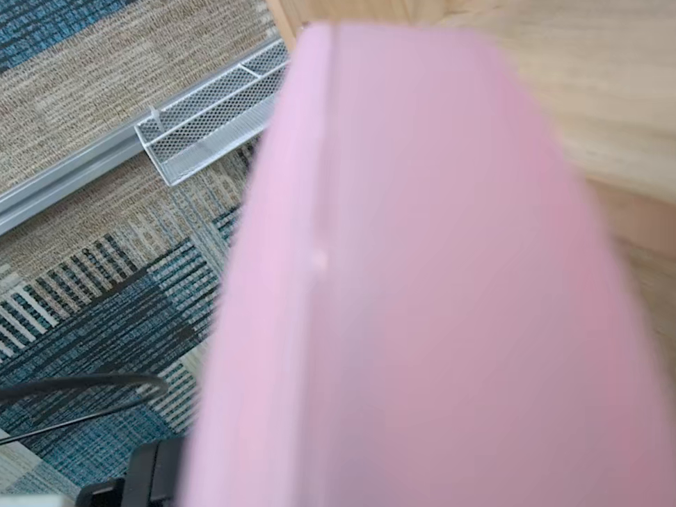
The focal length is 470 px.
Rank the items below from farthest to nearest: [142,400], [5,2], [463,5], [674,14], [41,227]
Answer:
[142,400] → [41,227] → [5,2] → [463,5] → [674,14]

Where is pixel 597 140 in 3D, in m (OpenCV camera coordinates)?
(0.066, -0.027, 0.116)

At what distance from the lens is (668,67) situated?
4.91 inches

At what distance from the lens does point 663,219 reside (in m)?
0.096

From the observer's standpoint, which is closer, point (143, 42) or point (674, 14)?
point (674, 14)

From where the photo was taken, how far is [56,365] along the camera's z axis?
2.061ft

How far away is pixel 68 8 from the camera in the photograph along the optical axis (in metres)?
0.494

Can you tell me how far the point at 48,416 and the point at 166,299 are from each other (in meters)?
0.208

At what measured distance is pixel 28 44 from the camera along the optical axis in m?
0.491

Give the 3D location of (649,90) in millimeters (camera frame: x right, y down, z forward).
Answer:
(83, -41, 121)

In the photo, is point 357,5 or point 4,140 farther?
point 4,140

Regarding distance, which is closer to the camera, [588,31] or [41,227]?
[588,31]

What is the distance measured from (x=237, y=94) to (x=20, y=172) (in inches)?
9.90

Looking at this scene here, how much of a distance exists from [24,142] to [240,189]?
0.246 m

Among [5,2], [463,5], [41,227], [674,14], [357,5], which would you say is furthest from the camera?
[41,227]

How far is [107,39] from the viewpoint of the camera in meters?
0.519

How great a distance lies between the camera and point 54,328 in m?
0.611

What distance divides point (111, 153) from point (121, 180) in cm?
4.5

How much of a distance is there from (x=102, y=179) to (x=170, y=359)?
0.264 meters

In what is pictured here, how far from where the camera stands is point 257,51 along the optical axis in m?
0.566

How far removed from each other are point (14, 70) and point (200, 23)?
0.198 meters

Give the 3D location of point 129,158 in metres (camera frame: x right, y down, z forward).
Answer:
(-0.252, -0.108, 0.576)

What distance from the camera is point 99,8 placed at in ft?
1.659
